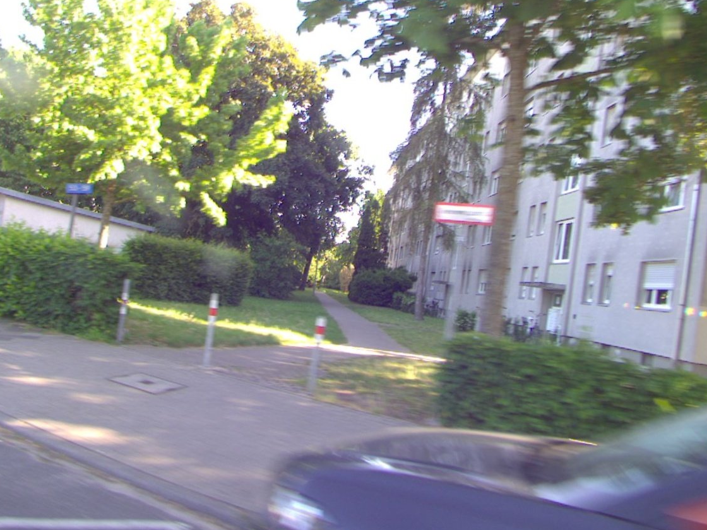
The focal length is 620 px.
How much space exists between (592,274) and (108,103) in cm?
1723

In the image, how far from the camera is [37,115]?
12.4 metres

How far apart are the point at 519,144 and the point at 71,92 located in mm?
9455

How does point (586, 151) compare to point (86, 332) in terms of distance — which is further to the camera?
point (86, 332)

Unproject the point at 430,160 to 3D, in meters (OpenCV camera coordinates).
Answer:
(3.47, -4.69, 29.52)

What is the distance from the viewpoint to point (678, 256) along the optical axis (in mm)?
17414

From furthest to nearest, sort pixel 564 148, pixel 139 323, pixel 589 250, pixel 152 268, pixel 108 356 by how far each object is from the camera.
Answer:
1. pixel 589 250
2. pixel 152 268
3. pixel 139 323
4. pixel 564 148
5. pixel 108 356

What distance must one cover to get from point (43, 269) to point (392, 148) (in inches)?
871

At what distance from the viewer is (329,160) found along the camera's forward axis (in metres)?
36.9

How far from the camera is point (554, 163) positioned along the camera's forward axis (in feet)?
29.5

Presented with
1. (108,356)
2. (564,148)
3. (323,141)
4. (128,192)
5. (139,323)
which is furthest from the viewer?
(323,141)

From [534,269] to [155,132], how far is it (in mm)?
19472

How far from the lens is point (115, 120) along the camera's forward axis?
11.2 metres

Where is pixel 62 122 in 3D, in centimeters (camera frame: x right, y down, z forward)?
(-613, -288, 1260)

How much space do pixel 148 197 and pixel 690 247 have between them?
13.5 metres

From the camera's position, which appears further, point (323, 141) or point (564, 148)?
point (323, 141)

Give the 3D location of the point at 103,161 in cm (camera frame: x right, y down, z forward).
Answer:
(-596, -236, 1427)

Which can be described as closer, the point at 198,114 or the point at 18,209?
the point at 198,114

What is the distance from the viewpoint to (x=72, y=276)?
914 cm

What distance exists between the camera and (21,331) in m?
9.13

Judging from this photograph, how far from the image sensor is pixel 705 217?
54.1 feet

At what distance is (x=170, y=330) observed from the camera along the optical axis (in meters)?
11.0

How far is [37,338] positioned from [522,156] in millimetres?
7156
